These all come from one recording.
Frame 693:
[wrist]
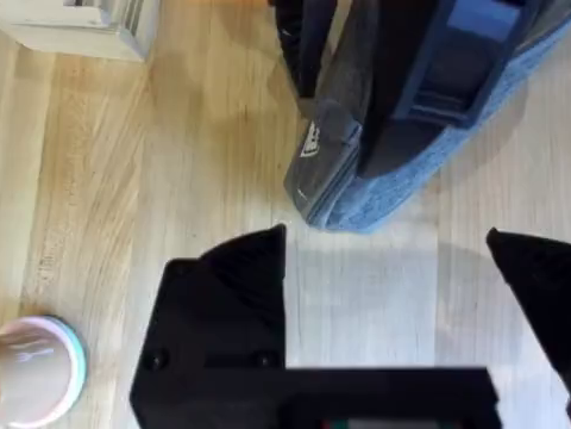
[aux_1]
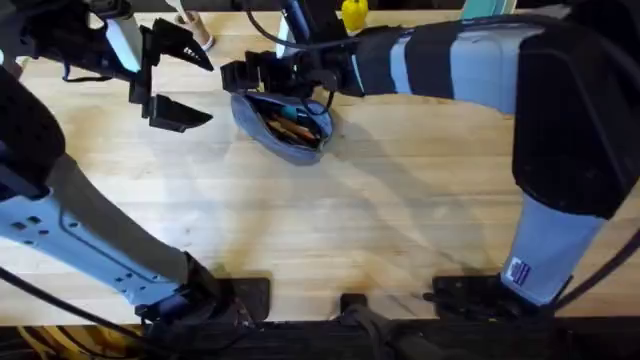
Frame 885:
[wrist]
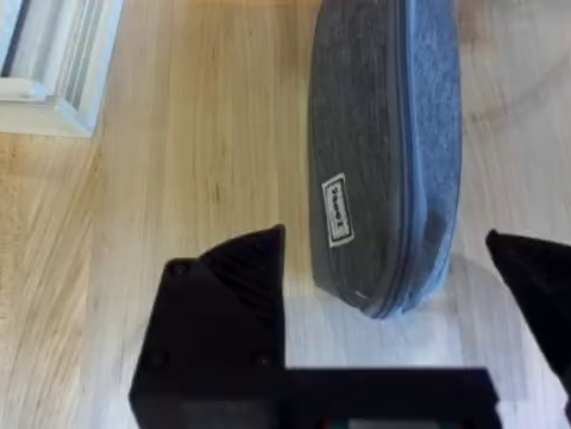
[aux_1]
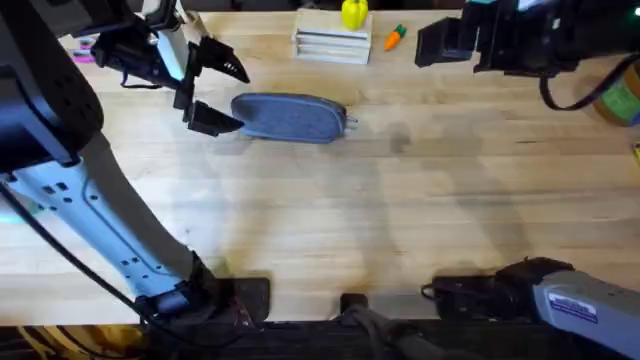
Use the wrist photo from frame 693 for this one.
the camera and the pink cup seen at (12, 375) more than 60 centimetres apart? No
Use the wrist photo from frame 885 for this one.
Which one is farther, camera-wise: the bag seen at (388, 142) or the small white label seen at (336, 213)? small white label
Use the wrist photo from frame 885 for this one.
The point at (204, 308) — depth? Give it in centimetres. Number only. 11.9
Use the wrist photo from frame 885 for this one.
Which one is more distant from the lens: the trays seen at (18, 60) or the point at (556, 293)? trays seen at (18, 60)
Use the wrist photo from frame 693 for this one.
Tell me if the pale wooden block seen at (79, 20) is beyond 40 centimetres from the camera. No
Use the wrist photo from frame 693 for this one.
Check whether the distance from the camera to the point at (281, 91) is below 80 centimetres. Yes
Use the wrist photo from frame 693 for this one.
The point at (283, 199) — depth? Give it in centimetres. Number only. 32.9
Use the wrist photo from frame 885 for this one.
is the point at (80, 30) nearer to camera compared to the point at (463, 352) No
